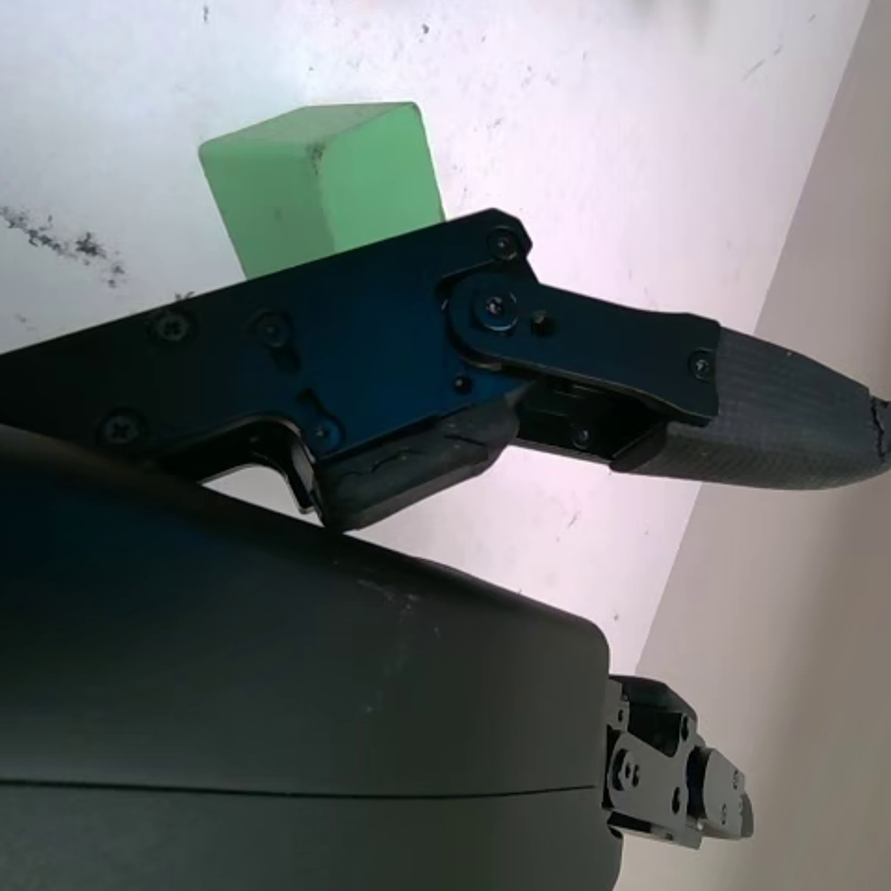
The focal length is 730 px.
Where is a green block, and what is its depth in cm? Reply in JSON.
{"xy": [310, 184], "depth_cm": 19.7}
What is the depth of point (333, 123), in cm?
21.0
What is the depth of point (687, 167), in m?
0.52
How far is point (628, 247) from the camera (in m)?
0.47
